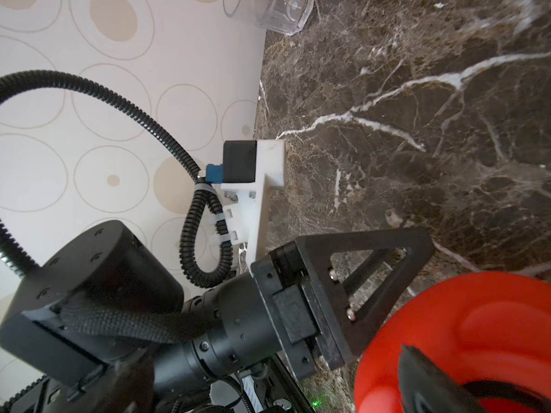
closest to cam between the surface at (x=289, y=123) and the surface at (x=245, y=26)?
surface at (x=289, y=123)
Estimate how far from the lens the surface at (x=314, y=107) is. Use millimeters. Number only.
315
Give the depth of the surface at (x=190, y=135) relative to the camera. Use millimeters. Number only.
476
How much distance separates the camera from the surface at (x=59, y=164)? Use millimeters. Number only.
393
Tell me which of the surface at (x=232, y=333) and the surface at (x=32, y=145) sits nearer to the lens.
surface at (x=232, y=333)
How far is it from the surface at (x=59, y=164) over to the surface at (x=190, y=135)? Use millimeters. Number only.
199
